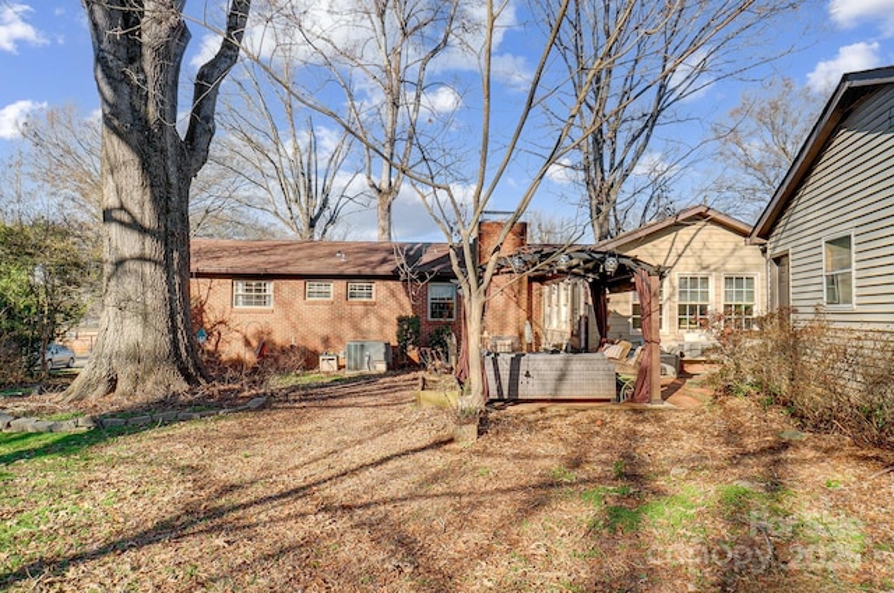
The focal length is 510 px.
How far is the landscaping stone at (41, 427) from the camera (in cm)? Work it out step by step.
Edges: (28, 427), (53, 427)
Real size ≈ 33.3 cm
Apparent size = 53 − 28 = 25 px
Depth = focal length × real size ÷ apparent size = 510 × 33.3 ÷ 25 = 679.3 cm
